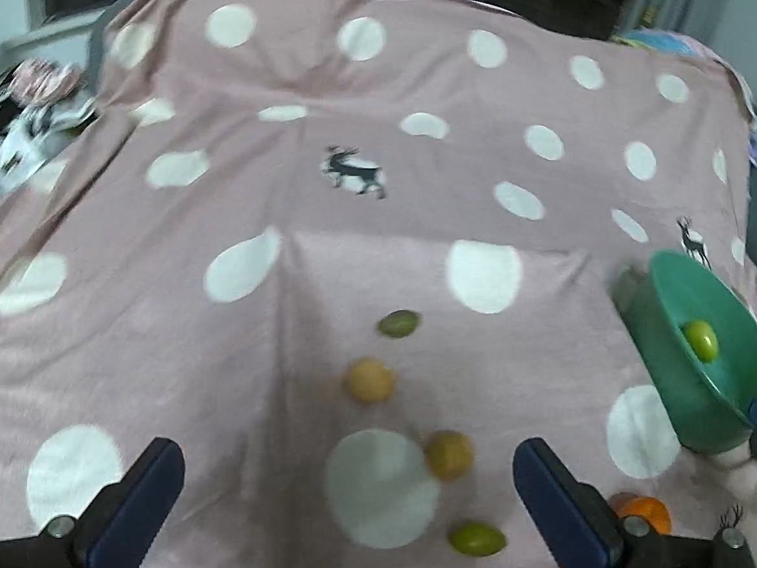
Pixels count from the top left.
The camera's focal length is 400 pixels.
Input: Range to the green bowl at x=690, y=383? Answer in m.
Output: Its depth is about 0.206 m.
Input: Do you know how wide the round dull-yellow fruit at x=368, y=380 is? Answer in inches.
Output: Close to 1.2 in.
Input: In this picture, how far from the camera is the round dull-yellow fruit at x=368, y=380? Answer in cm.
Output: Its depth is about 22.8 cm.
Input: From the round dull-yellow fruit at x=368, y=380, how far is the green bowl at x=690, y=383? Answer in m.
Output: It comes to 0.236 m.
